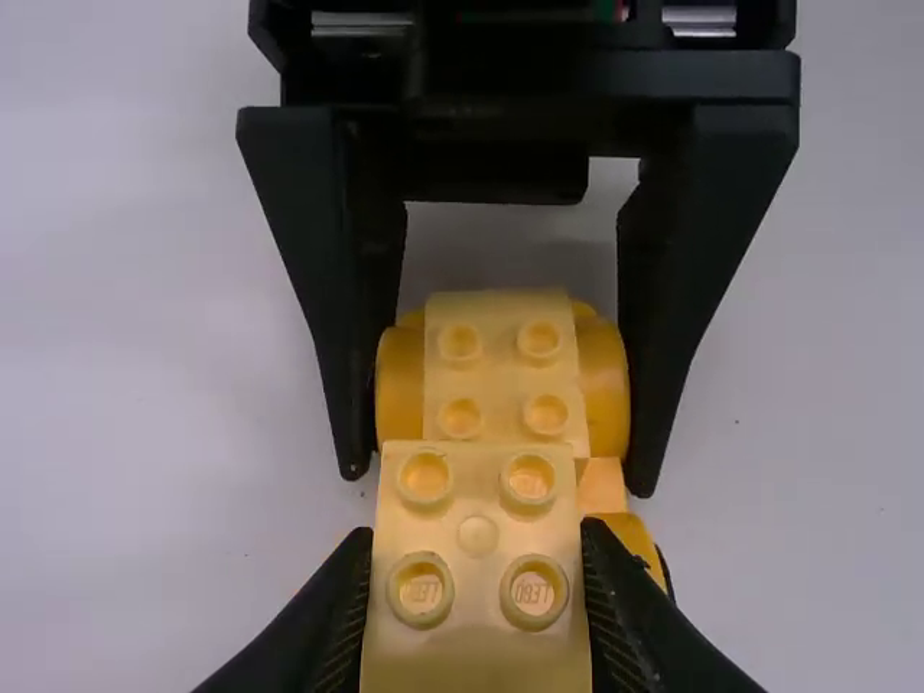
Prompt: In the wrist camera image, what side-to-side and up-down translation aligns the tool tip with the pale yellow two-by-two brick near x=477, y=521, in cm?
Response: 0.0 cm left / 1.0 cm up.

